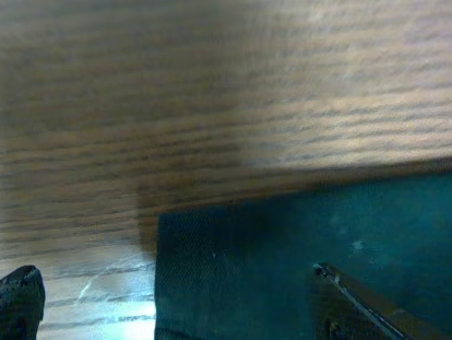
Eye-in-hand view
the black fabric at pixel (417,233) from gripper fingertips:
10.4 centimeters
